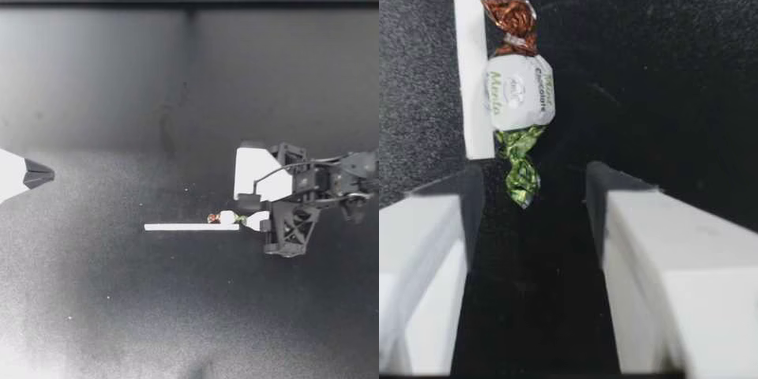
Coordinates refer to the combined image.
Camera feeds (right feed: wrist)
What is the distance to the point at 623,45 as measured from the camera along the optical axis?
16.8cm

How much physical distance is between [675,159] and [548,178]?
3.6cm

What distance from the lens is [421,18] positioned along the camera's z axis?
165mm

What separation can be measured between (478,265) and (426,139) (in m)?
0.039

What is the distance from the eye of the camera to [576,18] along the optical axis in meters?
0.167

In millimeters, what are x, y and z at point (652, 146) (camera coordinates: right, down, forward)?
(23, -12, 171)

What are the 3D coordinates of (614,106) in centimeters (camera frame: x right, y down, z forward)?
(1.3, -2.3, 16.9)

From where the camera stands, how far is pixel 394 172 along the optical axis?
16.9 cm

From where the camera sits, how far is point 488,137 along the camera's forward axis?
0.169 meters

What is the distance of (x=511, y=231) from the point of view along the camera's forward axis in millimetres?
172

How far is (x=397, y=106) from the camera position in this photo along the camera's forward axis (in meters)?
0.167

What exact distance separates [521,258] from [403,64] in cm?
6.4

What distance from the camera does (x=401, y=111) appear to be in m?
0.167
